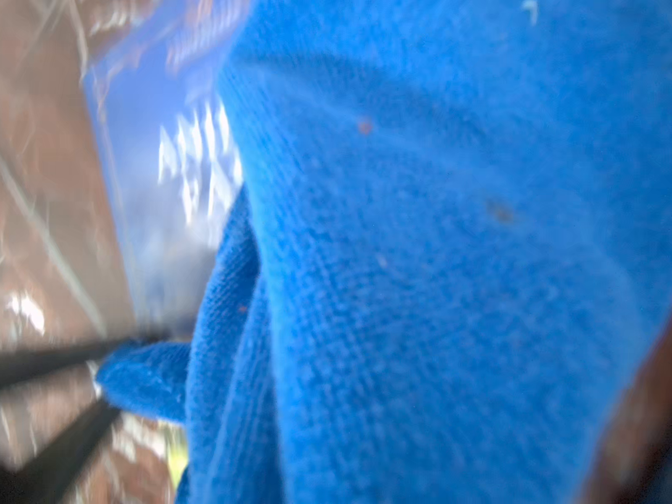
Quick one: depth of the point at (149,148) in inches? Reply in plain English.
The camera is 5 in from the point at (149,148).
What's the camera depth reading for the point at (45,477) in inches? Reply in plain English.
3 in from the camera.
How far does the camera sit from the point at (104,289) in inches? Reply in plain English.
Estimated at 6 in.
